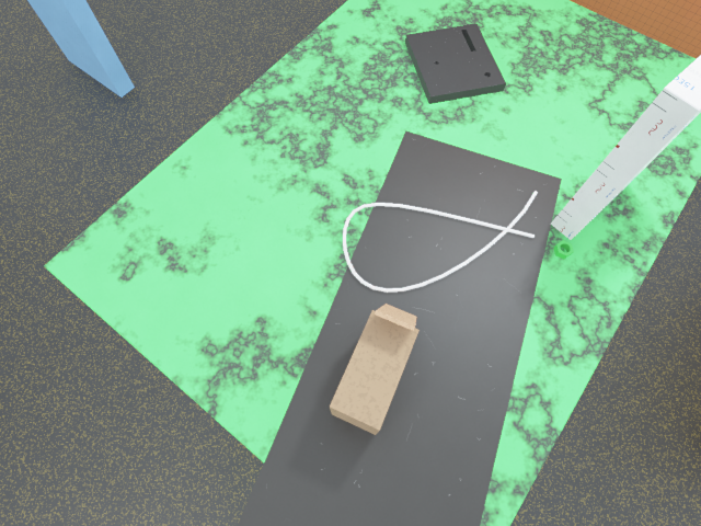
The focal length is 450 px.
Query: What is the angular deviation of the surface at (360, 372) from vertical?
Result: 90°
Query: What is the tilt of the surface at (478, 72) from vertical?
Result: 89°
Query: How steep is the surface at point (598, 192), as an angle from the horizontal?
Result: 90°
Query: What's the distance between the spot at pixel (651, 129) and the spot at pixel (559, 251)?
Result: 191 mm
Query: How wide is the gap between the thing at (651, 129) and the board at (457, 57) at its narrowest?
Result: 193 mm
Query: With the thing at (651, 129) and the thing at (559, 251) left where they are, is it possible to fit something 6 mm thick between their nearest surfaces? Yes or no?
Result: Yes
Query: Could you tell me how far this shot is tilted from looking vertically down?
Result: 24°
